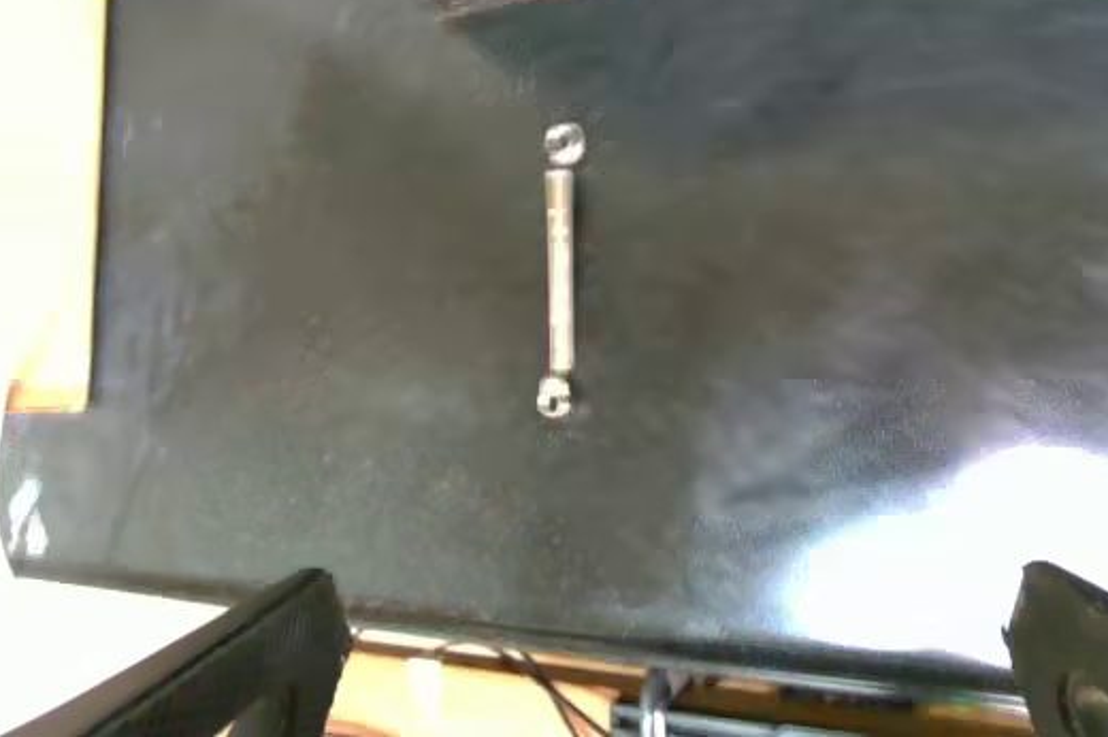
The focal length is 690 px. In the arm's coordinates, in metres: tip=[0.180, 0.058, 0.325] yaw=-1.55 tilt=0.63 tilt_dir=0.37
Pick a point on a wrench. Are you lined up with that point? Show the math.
Wrench: at (559, 269)
Where the gripper would land if lowered straight down: (826, 482)
Error right in the image: about -0.172 m
Error up in the image: about 0.134 m
Image right, in the arm's axes = (cos(yaw), sin(yaw)) = (cos(-1.55), sin(-1.55)) = (0.021, -1.000)
Image up, in the arm's axes = (-sin(yaw), cos(yaw)) = (1.000, 0.021)
Move = error right * image right + error up * image up = -0.172 * (0.021, -1.000) + 0.134 * (1.000, 0.021) = (0.130, 0.175) m
Target = tip + move = (0.180, 0.058) + (0.130, 0.175) = (0.310, 0.233) m
Length of the move = sqrt(0.130^2 + 0.175^2) = 0.218 m
Lined up (within 0.02 m)? 0.218 >= 0.02, so no
